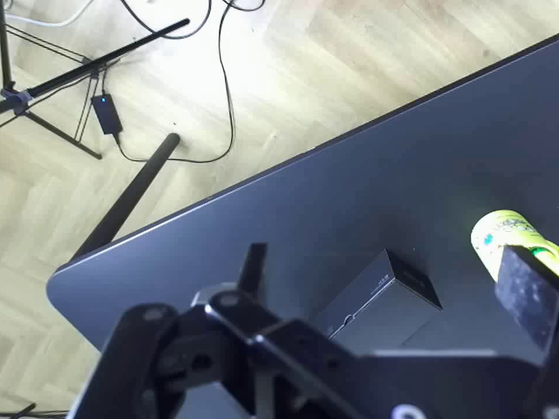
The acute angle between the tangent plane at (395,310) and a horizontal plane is 1°.
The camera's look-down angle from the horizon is 62°.
